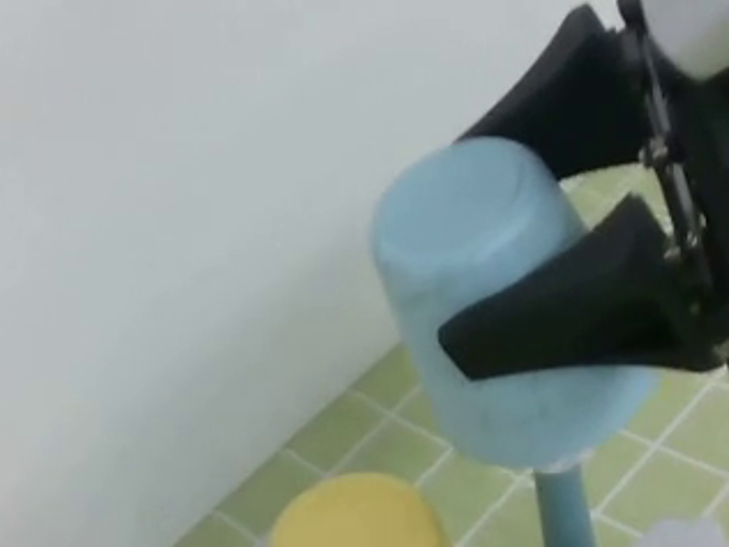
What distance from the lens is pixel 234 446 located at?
28.15 inches

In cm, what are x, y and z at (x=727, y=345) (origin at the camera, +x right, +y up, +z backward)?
(9.3, -1.9, -36.8)

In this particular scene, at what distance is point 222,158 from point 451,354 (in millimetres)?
263

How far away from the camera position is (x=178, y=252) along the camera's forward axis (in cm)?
63.3

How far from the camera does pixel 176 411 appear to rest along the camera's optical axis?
67.3cm

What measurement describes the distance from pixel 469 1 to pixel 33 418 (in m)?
0.305

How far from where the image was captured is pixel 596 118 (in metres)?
0.431

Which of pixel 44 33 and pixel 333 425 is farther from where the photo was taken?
pixel 333 425

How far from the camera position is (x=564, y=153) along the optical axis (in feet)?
1.444

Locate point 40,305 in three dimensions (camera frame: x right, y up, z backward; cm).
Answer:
(-13.6, -1.3, -58.2)

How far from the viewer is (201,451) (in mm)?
697

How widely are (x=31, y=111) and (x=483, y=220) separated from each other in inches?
8.93

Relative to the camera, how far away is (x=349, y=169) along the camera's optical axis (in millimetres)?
702

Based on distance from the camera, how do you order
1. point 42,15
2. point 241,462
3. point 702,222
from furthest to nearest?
point 241,462 > point 42,15 > point 702,222

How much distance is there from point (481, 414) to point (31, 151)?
23.3 centimetres

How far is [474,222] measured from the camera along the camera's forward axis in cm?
39.3

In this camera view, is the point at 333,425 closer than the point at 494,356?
No

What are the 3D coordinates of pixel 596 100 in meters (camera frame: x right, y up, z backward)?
(0.069, 0.052, -0.427)

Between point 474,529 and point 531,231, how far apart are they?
1.075 ft

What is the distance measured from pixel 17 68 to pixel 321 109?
178 mm

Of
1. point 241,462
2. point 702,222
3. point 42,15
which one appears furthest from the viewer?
point 241,462

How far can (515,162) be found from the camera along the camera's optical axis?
410 millimetres

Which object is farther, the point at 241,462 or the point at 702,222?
the point at 241,462
